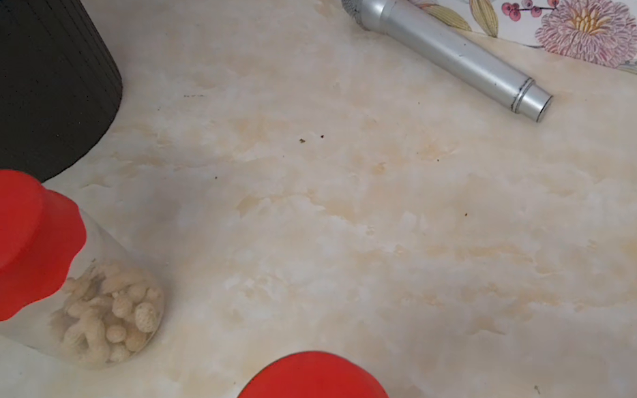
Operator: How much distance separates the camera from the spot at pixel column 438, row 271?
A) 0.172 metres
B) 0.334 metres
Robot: B)
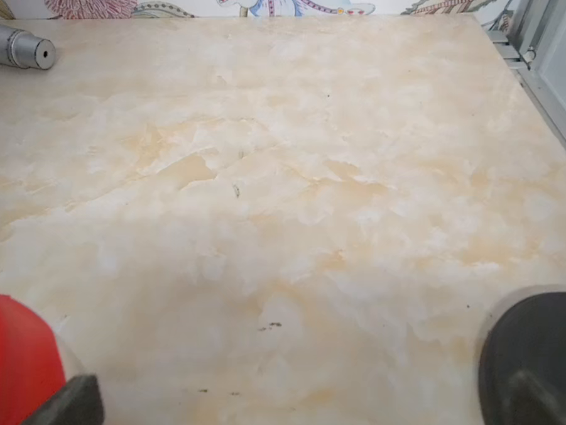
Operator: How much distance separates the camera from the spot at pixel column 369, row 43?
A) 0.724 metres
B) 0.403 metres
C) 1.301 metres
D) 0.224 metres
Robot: B)
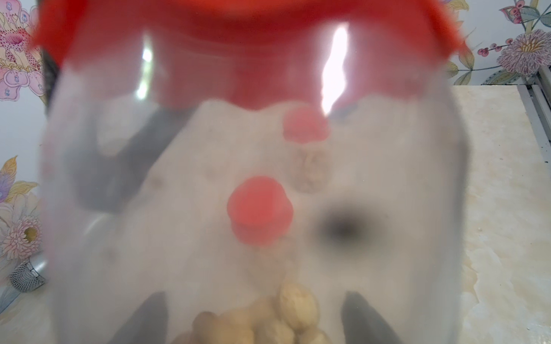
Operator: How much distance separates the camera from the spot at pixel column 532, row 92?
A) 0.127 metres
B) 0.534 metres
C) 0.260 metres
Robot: B)
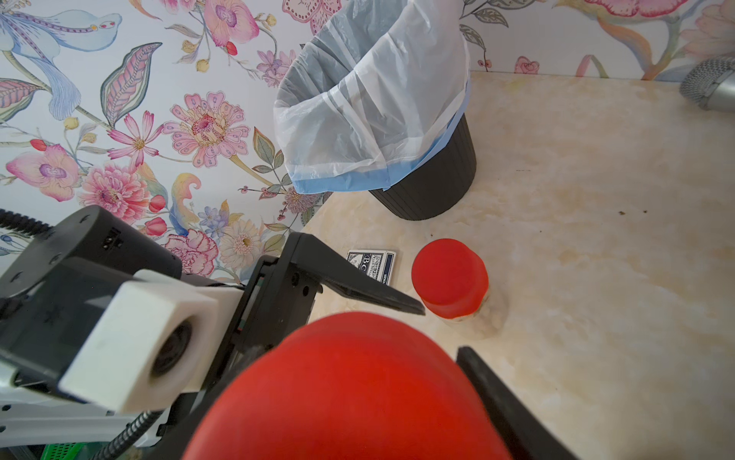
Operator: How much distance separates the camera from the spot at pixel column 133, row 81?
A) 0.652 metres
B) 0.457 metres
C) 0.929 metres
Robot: B)
